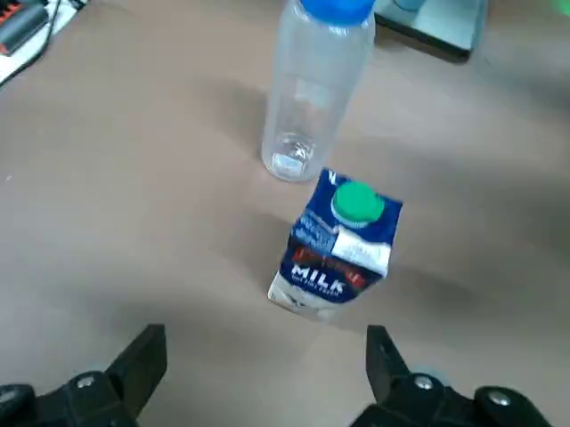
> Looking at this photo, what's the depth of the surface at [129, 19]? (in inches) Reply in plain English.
The distance between the lens and the surface at [129, 19] is 22.1 in.
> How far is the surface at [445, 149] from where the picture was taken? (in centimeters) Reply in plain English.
In this image, the depth of the surface at [445, 149] is roughly 53.9 cm.
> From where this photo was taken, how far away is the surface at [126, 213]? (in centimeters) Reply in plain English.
The estimated depth of the surface at [126, 213] from the camera is 42.2 cm.
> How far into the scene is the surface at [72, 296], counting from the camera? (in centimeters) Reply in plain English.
The surface at [72, 296] is at a depth of 37.3 cm.
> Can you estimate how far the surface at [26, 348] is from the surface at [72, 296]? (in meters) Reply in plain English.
The real-world distance between the surface at [72, 296] and the surface at [26, 348] is approximately 0.061 m.
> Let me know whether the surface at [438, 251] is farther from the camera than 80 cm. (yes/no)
no
